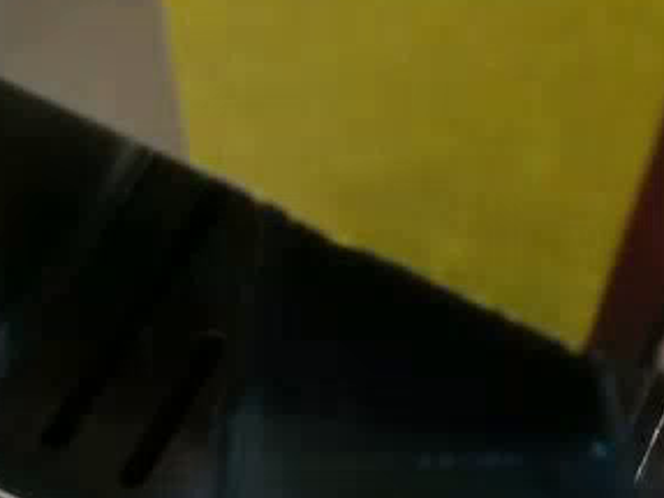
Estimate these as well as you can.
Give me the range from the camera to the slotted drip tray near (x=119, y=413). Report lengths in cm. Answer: about 26.5 cm
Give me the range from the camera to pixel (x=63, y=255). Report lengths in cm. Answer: about 27.6 cm
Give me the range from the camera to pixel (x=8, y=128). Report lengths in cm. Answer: about 23.5 cm
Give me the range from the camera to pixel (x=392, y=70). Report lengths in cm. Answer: about 7.7 cm
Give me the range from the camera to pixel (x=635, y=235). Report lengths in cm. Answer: about 7.8 cm
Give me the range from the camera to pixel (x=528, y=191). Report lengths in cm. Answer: about 7.8 cm
